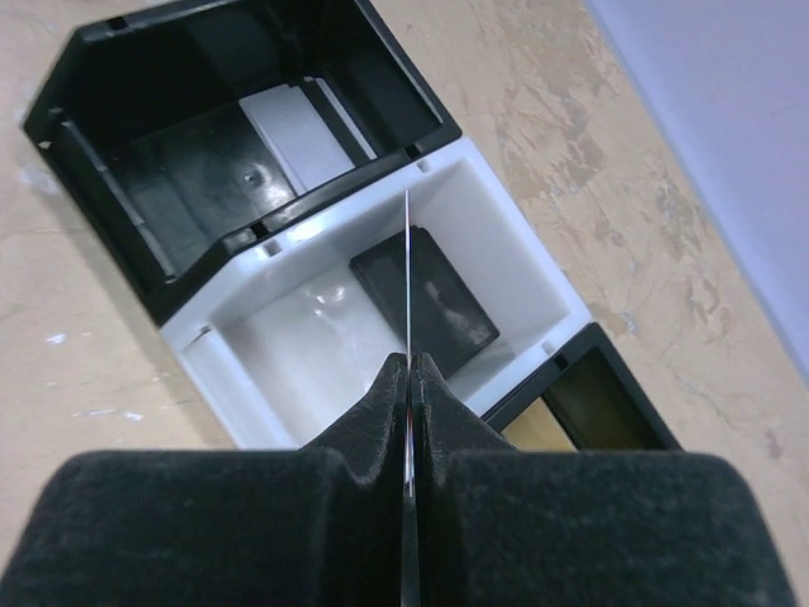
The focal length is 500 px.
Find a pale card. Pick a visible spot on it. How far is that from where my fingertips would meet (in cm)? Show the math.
Where the fingertips would meet: at (409, 363), depth: about 15.0 cm
Pale card: at (297, 133), depth: about 31.2 cm
Forward = object depth - fingertip depth = 31.2 - 15.0 = 16.2 cm
Right of the fingertips: about -7.1 cm
Down from the fingertips: about -12.7 cm
Straight-line distance = sqrt(forward^2 + right^2 + down^2) = sqrt(16.2^2 + (-7.1)^2 + (-12.7)^2) = 21.8 cm
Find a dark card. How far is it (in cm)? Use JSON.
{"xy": [424, 297], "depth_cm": 31.0}
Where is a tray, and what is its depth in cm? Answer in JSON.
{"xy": [537, 272], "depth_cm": 26.0}
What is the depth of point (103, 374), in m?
0.250
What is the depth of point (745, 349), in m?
0.407
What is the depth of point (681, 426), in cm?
36.5
